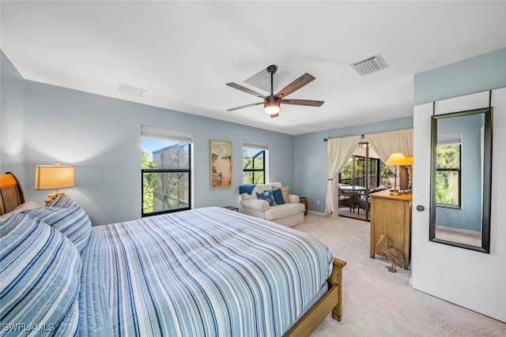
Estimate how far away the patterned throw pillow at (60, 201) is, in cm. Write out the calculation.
Opposite edges: (47, 204), (77, 204)
Physical span ≈ 29.4 cm
Span in pixels = 77 - 47 = 30 px
Focal length ≈ 190 px
Distance from the camera = focal length · physical span / span in pixels = 190 · 29.4 / 30 = 186.2 cm
